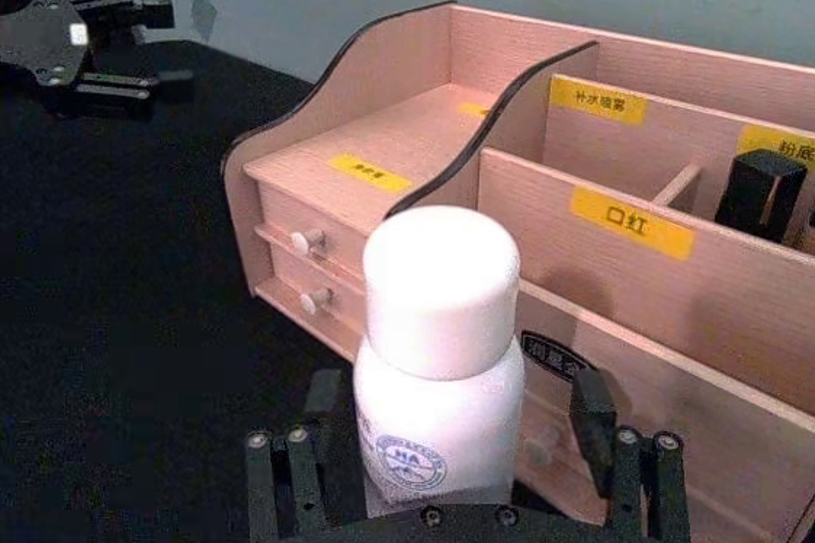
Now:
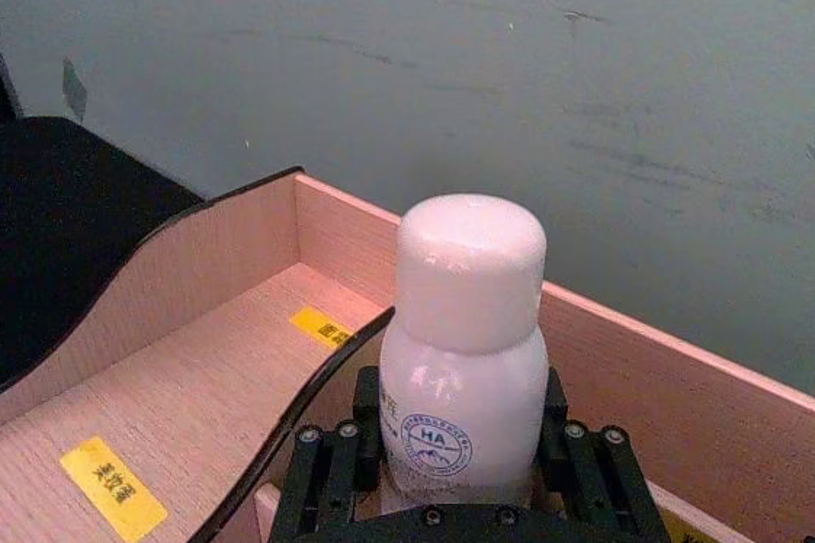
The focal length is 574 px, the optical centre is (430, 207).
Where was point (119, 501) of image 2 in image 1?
[376, 177]
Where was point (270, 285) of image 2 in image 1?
[432, 93]
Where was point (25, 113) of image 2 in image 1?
[146, 40]
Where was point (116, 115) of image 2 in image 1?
[245, 27]
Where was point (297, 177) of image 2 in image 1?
[452, 7]
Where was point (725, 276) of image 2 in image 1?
[797, 59]
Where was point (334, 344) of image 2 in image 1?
hidden
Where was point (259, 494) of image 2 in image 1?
[483, 150]
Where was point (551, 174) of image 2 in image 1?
[652, 0]
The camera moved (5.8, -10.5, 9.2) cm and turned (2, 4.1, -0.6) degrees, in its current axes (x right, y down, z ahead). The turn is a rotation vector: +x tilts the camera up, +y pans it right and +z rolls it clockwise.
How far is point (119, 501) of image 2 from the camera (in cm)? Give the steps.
In image 1: (376, 177)
Lens distortion: small
Without the rotation = (376, 177) rotated by (-2, -4.1, 0.6) degrees = (335, 196)
Disparity in y = 196 - 501 = -305 px
Pixels from centre = 196 - 207 = -11 px
Depth = (focal length * move down - pixels from centre * move ahead) / disparity = (574 * (-10.5) - (-11) * 9.2) / (-305) = (-6027 - (-101.2)) / (-305) = -5925.8 / (-305) = 19.4 cm
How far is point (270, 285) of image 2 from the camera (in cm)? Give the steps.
In image 1: (432, 93)
Lens distortion: small
Without the rotation = (432, 93) rotated by (-2, -4.1, 0.6) degrees = (392, 113)
Disparity in y = 113 - 285 = -172 px
Pixels from centre = 113 - 207 = -94 px
Depth = (focal length * move down - pixels from centre * move ahead) / disparity = (574 * (-10.5) - (-94) * 9.2) / (-172) = (-6027 - (-864.8)) / (-172) = -5162.2 / (-172) = 30.0 cm
